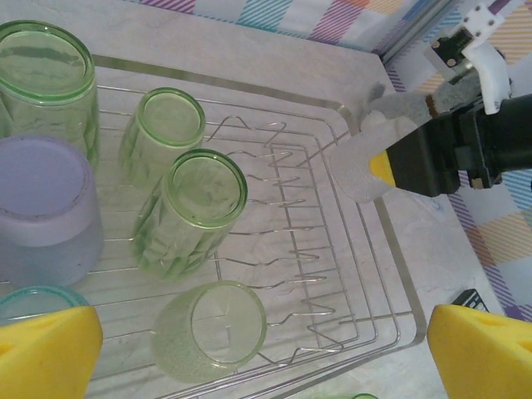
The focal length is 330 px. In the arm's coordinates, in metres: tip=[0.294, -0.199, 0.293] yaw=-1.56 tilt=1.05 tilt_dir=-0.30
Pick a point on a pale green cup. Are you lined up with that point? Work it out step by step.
Pale green cup: pixel (212, 328)
Going straight down, the gripper lands at: (124, 365)
Offset right in the picture: about 0.032 m
Offset up in the picture: about 0.018 m
Picture right, in the arm's axes = (cos(yaw), sin(yaw)) = (cos(-1.56), sin(-1.56)) = (0.011, -1.000)
Picture up, in the arm's axes = (-sin(yaw), cos(yaw)) = (1.000, 0.011)
Move = offset right * picture right + offset up * picture up = 0.032 * (0.011, -1.000) + 0.018 * (1.000, 0.011) = (0.018, -0.032) m
Goal = tip + move = (0.294, -0.199) + (0.018, -0.032) = (0.312, -0.231) m
Length of the move = sqrt(0.018^2 + (-0.032)^2) = 0.037 m
Lined up (within 0.02 m)? 0.037 >= 0.02, so no
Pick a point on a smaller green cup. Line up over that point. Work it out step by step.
Smaller green cup: pixel (162, 125)
Going straight down, the gripper lands at: (124, 365)
Offset right in the picture: about -0.021 m (measured in the arm's xy plane; from this camera angle, the point appears right of the landing spot)
Offset up in the picture: about 0.185 m
Picture right, in the arm's axes = (cos(yaw), sin(yaw)) = (cos(-1.56), sin(-1.56)) = (0.011, -1.000)
Picture up, in the arm's axes = (-sin(yaw), cos(yaw)) = (1.000, 0.011)
Move = offset right * picture right + offset up * picture up = -0.021 * (0.011, -1.000) + 0.185 * (1.000, 0.011) = (0.185, 0.023) m
Goal = tip + move = (0.294, -0.199) + (0.185, 0.023) = (0.479, -0.176) m
Length of the move = sqrt(0.185^2 + 0.023^2) = 0.186 m
Lined up already (within 0.02 m)? 0.186 >= 0.02, so no
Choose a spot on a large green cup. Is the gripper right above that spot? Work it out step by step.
Large green cup: pixel (46, 75)
Going straight down, the gripper lands at: (124, 365)
Offset right in the picture: about -0.101 m
Offset up in the picture: about 0.155 m
Picture right, in the arm's axes = (cos(yaw), sin(yaw)) = (cos(-1.56), sin(-1.56)) = (0.011, -1.000)
Picture up, in the arm's axes = (-sin(yaw), cos(yaw)) = (1.000, 0.011)
Move = offset right * picture right + offset up * picture up = -0.101 * (0.011, -1.000) + 0.155 * (1.000, 0.011) = (0.154, 0.103) m
Goal = tip + move = (0.294, -0.199) + (0.154, 0.103) = (0.448, -0.096) m
Length of the move = sqrt(0.154^2 + 0.103^2) = 0.185 m
Lined up (within 0.02 m)? 0.185 >= 0.02, so no
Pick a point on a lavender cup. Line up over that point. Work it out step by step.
Lavender cup: pixel (46, 208)
Going straight down, the gripper lands at: (124, 365)
Offset right in the picture: about -0.078 m
Offset up in the picture: about 0.072 m
Picture right, in the arm's axes = (cos(yaw), sin(yaw)) = (cos(-1.56), sin(-1.56)) = (0.011, -1.000)
Picture up, in the arm's axes = (-sin(yaw), cos(yaw)) = (1.000, 0.011)
Move = offset right * picture right + offset up * picture up = -0.078 * (0.011, -1.000) + 0.072 * (1.000, 0.011) = (0.071, 0.079) m
Goal = tip + move = (0.294, -0.199) + (0.071, 0.079) = (0.365, -0.120) m
Length of the move = sqrt(0.071^2 + 0.079^2) = 0.106 m
Lined up already (within 0.02 m)? 0.106 >= 0.02, so no
